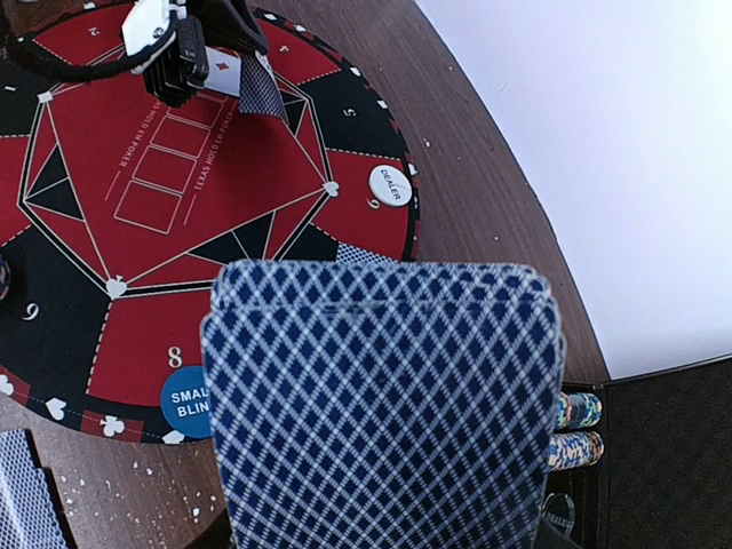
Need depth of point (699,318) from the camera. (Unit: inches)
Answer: Its depth is about 14.3 in.
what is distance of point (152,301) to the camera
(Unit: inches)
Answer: It's roughly 9.4 in from the lens.
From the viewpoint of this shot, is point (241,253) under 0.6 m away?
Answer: Yes.
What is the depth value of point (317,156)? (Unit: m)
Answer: I'd estimate 0.354 m.
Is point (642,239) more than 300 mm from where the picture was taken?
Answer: Yes.
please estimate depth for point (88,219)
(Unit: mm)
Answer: 232 mm from the camera.
